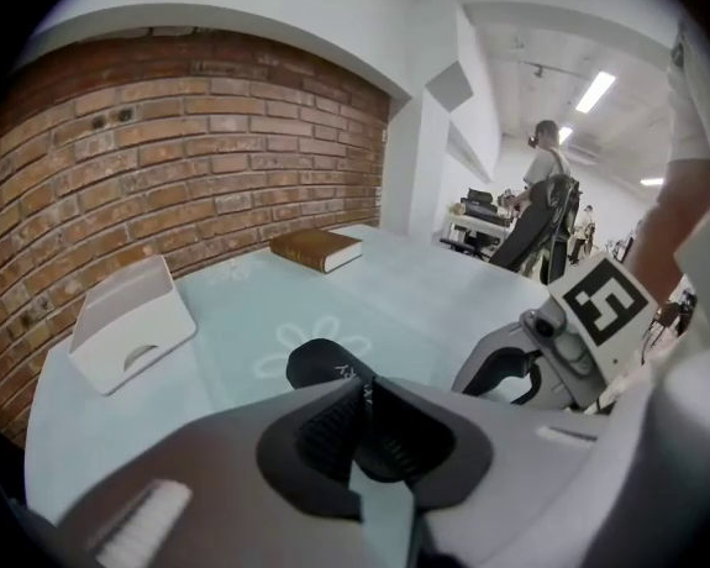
Find any case. Give the pixel, then the depth in centimetres.
Answer: (325,362), 17 centimetres
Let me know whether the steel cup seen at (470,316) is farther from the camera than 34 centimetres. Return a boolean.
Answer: No steel cup in this image.
